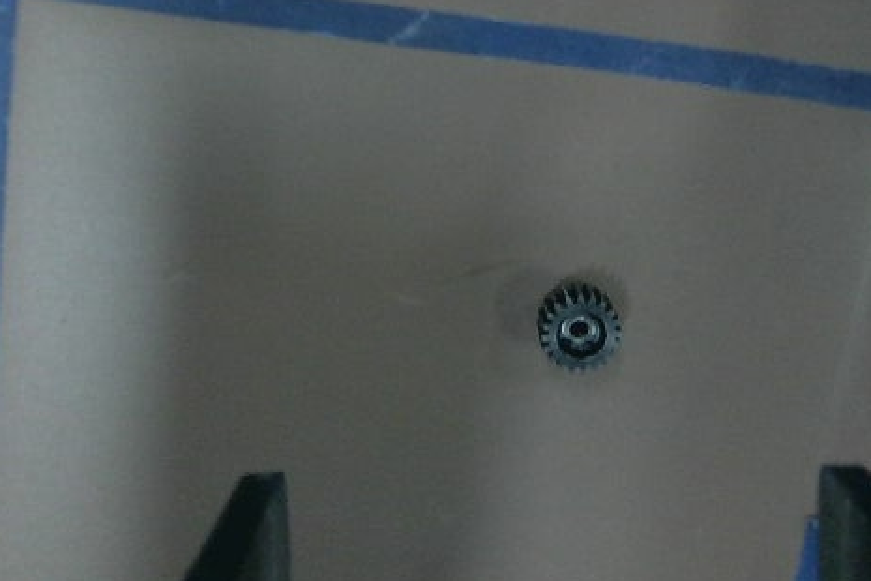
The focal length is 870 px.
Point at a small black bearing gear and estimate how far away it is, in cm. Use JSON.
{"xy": [579, 330], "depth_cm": 23.9}
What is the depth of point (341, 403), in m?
0.240
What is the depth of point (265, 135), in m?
0.223
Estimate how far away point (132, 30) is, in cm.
21.6
